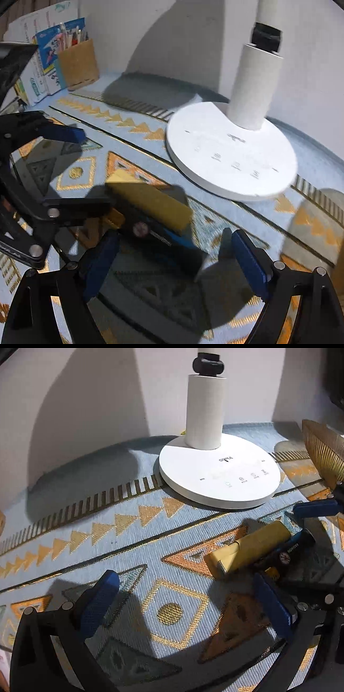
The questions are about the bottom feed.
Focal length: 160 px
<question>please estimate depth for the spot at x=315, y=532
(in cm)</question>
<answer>13.2</answer>
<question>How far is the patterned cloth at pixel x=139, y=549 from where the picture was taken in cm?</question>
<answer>13.7</answer>
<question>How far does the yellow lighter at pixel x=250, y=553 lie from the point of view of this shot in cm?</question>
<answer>11.8</answer>
